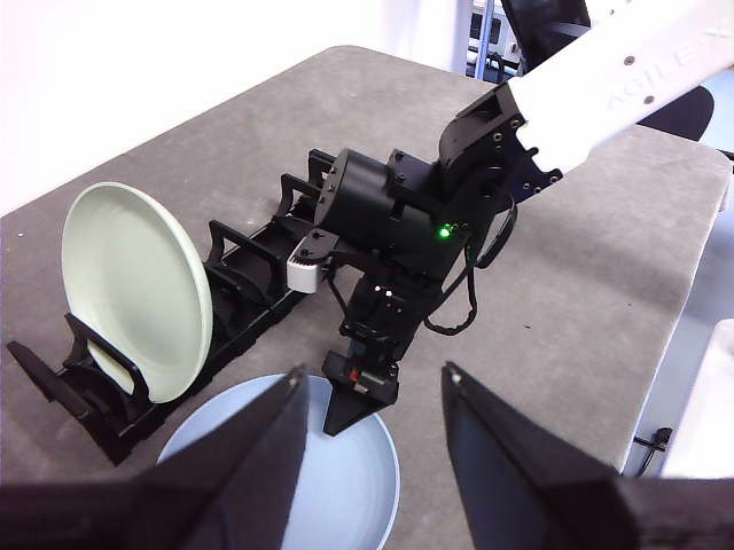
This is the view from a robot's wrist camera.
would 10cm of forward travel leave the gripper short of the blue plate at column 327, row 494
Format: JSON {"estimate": true}
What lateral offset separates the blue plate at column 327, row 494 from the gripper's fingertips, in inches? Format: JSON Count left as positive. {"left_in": 1.6}
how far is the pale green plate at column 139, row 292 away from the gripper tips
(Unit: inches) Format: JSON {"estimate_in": 16.3}
